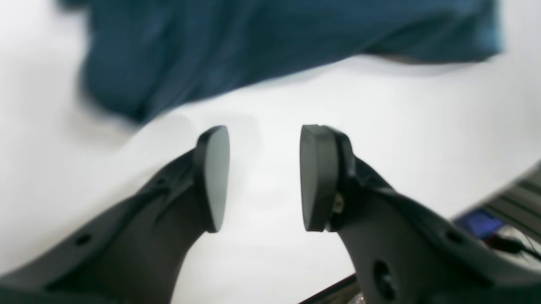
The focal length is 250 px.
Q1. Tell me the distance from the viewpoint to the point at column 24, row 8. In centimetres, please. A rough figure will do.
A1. 15

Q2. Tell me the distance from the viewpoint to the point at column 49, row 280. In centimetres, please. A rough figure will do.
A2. 5

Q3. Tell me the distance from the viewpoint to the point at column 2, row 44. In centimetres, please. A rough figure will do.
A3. 15

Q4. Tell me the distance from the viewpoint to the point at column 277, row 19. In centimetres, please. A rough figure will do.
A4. 14

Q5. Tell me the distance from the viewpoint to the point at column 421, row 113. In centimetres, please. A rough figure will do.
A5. 16

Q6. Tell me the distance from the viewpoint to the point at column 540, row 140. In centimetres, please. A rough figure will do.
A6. 17

